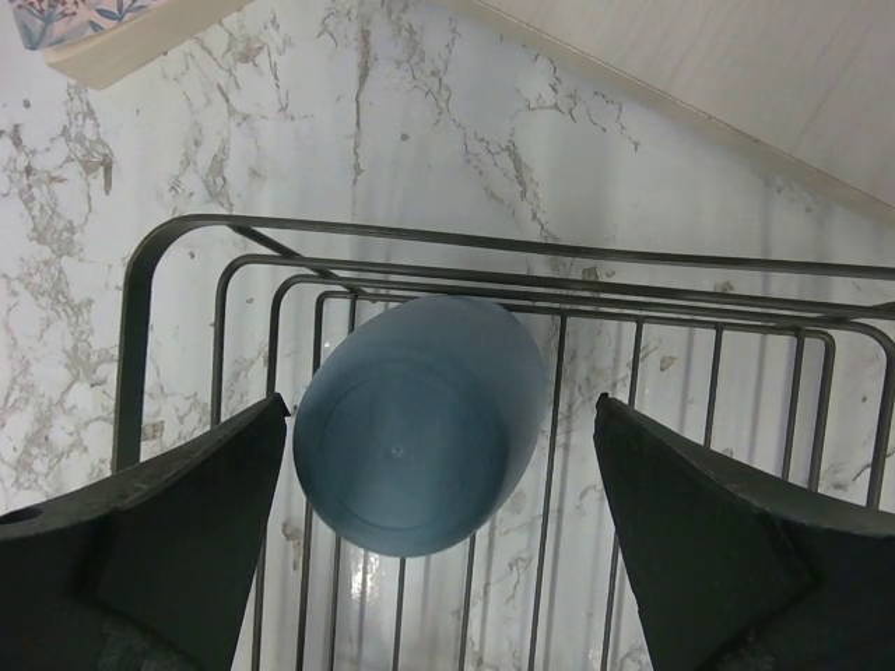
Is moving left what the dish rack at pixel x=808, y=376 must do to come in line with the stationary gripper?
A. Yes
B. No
A
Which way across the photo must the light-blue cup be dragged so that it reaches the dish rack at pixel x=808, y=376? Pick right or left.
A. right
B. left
A
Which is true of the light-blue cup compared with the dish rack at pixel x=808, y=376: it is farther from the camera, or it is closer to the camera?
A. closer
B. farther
A
